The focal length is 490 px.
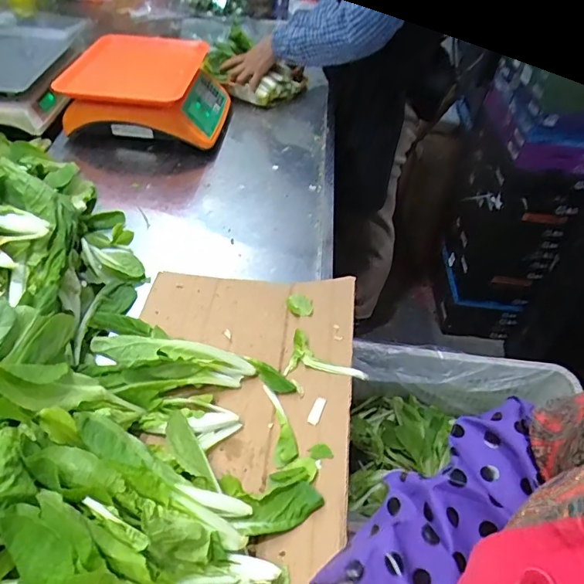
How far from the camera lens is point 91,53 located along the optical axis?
1003mm

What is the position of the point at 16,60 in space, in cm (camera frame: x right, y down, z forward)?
(-57.8, -48.6, 102.5)

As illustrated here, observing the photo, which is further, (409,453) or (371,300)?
(371,300)

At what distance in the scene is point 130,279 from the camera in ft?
2.242

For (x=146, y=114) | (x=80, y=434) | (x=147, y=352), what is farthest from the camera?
(x=146, y=114)

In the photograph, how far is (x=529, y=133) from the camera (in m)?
1.203

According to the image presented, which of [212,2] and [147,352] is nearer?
[147,352]

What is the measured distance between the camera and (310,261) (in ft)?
2.449

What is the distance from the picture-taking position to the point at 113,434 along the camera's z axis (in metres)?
0.430

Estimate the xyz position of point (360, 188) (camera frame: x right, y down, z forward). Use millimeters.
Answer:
(163, -245, 1160)

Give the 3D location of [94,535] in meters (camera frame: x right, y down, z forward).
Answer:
(-0.154, 0.190, 0.380)

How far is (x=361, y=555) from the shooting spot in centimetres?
30.6

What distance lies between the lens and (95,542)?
1.220 feet

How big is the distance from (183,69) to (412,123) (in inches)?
19.21

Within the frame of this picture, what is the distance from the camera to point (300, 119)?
41.48 inches

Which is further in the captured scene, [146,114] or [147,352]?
[146,114]

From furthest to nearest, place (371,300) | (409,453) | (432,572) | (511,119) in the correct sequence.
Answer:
(371,300) → (511,119) → (409,453) → (432,572)

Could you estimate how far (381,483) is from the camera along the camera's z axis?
98.7 centimetres

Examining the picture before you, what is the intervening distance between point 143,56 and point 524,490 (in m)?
0.965

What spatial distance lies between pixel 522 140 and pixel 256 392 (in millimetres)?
1058

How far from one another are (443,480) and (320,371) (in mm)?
243

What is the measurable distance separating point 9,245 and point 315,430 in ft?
1.259

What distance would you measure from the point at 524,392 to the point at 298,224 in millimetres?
661
